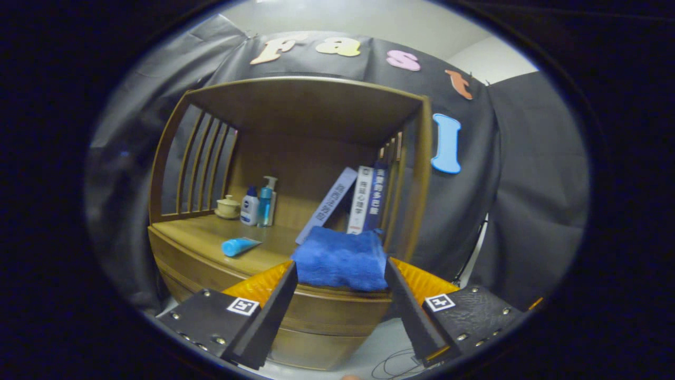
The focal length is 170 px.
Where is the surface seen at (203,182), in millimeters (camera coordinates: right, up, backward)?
(-436, 53, -414)

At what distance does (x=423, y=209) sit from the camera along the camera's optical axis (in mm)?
224

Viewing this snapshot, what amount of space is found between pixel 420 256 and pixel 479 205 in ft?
1.37

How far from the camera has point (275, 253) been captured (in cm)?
34.9

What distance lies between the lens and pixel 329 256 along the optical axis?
262 mm

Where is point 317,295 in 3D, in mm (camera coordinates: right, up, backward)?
(-37, -171, -221)

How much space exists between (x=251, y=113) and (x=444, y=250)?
0.94 m

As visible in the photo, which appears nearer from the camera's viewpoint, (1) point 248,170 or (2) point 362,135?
(2) point 362,135

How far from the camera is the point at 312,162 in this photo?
0.59 metres

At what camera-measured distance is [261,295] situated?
81 millimetres

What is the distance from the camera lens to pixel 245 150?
573mm

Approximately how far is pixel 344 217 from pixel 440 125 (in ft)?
2.05

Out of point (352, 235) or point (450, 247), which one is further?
point (450, 247)

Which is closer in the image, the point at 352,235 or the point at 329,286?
the point at 329,286

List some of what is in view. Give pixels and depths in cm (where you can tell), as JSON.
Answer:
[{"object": "white-and-blue bottle", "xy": [250, 208], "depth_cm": 49.0}, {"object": "thin cable", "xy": [396, 363]}, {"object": "folded blue towel", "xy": [340, 258], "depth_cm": 25.6}, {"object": "small blue tube", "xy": [238, 246], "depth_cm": 27.5}, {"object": "wooden back panel", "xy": [300, 169], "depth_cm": 58.6}, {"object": "wooden top board", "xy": [305, 106], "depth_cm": 33.9}]

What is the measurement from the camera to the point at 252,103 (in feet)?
1.06

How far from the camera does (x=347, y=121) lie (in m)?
0.40

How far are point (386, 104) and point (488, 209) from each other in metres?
0.82
